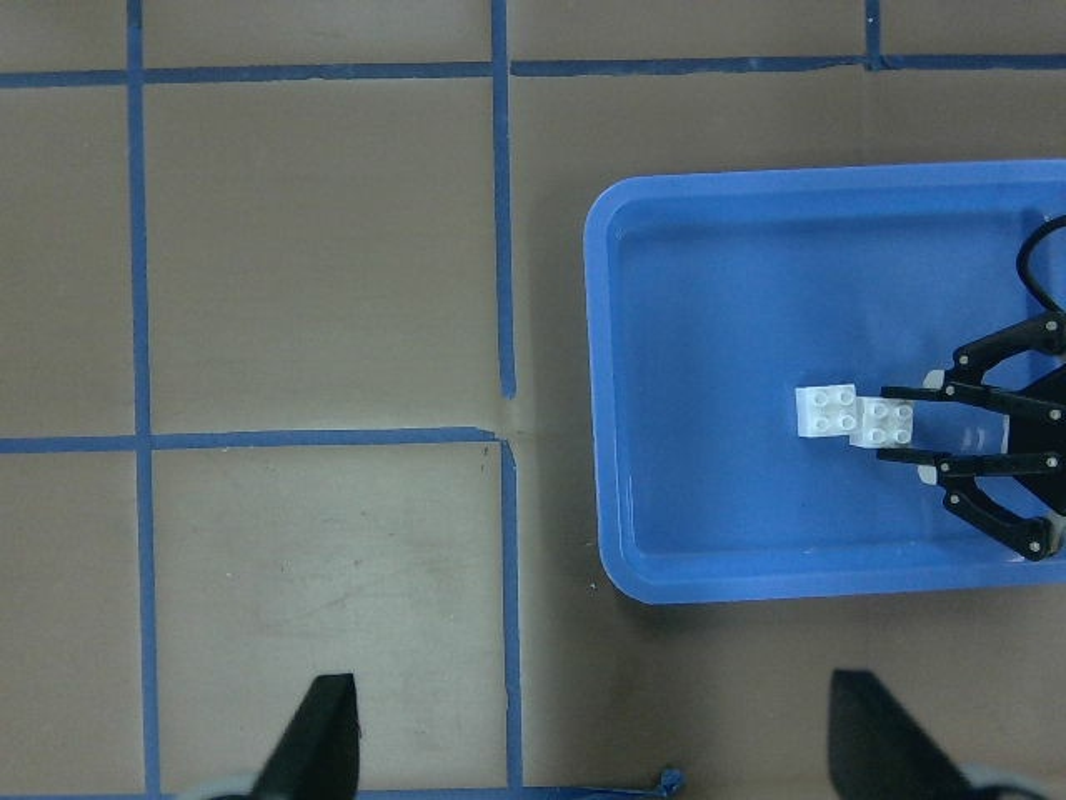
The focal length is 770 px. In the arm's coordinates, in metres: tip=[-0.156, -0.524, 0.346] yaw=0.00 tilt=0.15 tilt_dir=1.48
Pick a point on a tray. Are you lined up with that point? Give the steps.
Tray: pixel (742, 287)
Spot straight below the gripper: (554, 510)
Gap right in the image: about 0.127 m
Gap up in the image: about 0.145 m
Image right, in the arm's axes = (cos(yaw), sin(yaw)) = (cos(0.00), sin(0.00)) = (1.000, 0.000)
Image up, in the arm's axes = (-sin(yaw), cos(yaw)) = (0.000, 1.000)
Move = gap right * image right + gap up * image up = 0.127 * (1.000, 0.000) + 0.145 * (0.000, 1.000) = (0.127, 0.145) m
New position = tip + move = (-0.156, -0.524) + (0.127, 0.145) = (-0.029, -0.379) m
Length of the move = sqrt(0.127^2 + 0.145^2) = 0.193 m
Lined up (within 0.02 m)? 0.193 >= 0.02, so no
